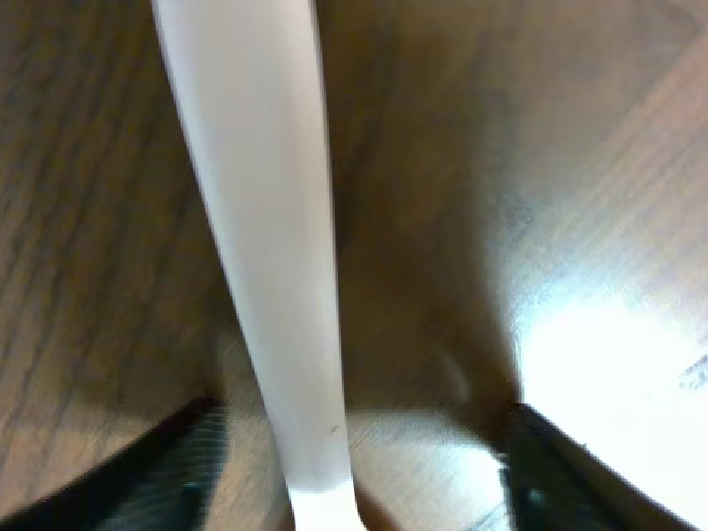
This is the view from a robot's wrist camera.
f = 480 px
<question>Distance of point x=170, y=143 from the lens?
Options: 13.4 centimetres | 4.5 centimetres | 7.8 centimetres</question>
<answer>7.8 centimetres</answer>
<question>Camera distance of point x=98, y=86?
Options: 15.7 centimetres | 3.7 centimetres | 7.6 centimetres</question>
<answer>7.6 centimetres</answer>
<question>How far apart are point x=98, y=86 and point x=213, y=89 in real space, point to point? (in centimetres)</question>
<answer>2.2 centimetres.</answer>
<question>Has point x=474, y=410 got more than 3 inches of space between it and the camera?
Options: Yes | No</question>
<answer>Yes</answer>
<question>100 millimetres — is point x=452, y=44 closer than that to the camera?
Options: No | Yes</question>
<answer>Yes</answer>
